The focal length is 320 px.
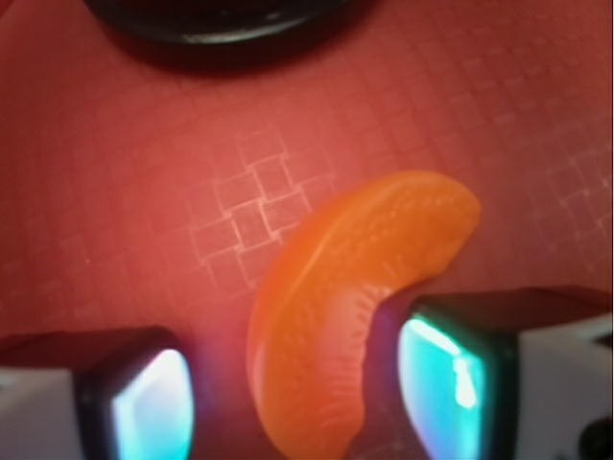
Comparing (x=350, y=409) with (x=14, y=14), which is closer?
(x=350, y=409)

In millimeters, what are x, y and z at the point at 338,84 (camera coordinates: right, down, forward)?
(12, -39, 80)

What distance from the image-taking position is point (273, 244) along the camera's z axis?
0.074 meters

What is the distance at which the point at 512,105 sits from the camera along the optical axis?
78 millimetres

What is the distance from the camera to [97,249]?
76 millimetres

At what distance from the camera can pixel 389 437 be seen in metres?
0.066

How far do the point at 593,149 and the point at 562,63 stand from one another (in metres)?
0.026

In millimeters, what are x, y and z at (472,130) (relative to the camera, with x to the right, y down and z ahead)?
(45, -26, 77)

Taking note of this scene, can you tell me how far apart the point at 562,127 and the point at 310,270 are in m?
0.078

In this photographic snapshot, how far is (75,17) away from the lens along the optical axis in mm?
87

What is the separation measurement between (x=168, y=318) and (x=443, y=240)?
63mm

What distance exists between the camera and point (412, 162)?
0.076 meters

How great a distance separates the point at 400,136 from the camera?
78 mm

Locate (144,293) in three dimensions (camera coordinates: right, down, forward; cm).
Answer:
(-3.5, 1.4, 7.4)

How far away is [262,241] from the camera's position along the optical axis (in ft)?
0.244

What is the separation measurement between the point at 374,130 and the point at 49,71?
9.4cm

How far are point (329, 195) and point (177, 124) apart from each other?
0.141 feet

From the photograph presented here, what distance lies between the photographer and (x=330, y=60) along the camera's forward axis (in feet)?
0.268

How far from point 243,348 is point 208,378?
0.034 ft

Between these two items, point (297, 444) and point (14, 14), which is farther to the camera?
point (14, 14)
